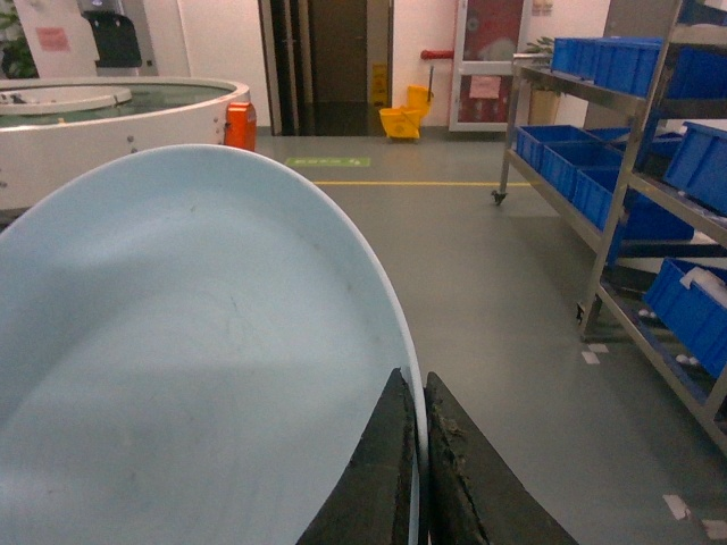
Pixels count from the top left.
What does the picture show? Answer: A large pale, rounded object sits beside dark gripper fingertips in an indoor workspace with a grey floor, metal shelves of blue bins on the right and a white, curved machine-like structure on the left.
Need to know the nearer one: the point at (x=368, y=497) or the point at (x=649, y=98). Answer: The point at (x=368, y=497), I think.
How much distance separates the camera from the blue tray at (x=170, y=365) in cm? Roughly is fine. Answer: Maybe 13 centimetres.
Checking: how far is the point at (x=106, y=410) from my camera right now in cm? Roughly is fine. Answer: Somewhere near 13 centimetres.
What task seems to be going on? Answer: Handling a pale, rounded object
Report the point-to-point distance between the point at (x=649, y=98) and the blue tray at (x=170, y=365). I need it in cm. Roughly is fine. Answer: I'd say 165 centimetres.
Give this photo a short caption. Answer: Pale object near gripper in a workspace
